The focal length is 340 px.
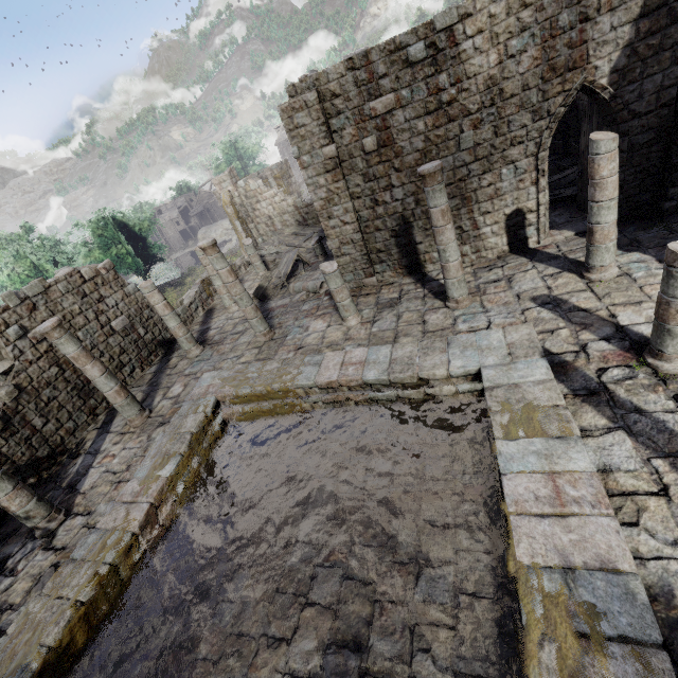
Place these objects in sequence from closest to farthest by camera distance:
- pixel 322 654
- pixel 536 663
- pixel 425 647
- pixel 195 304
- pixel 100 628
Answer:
pixel 536 663 < pixel 425 647 < pixel 322 654 < pixel 100 628 < pixel 195 304

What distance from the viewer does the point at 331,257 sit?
58.3 ft

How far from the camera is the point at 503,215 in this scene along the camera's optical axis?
1100 cm

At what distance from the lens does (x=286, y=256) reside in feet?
59.6

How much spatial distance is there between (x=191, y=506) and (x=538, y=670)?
7.13 metres

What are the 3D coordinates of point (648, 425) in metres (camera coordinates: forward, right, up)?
(5.35, 4.89, -1.36)

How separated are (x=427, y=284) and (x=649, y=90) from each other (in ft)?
23.7

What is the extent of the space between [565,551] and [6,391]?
14161mm

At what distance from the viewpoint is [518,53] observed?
869 cm

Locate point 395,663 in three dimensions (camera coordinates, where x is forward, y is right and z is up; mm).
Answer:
(4375, 731, -4190)

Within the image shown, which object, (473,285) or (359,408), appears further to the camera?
(473,285)

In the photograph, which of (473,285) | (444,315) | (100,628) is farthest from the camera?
(473,285)

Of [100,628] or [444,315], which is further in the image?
[444,315]

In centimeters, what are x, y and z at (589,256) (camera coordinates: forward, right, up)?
(845, 624, 205)

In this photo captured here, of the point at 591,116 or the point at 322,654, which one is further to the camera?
the point at 591,116

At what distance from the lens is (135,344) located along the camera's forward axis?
47.0 feet

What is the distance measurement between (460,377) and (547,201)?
7.13 metres

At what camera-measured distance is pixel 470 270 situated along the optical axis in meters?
11.6

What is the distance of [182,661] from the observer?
5.33m

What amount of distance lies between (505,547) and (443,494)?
149 cm

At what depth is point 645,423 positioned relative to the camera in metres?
5.39

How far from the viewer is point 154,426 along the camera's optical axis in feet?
35.3

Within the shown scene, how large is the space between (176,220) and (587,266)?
274ft
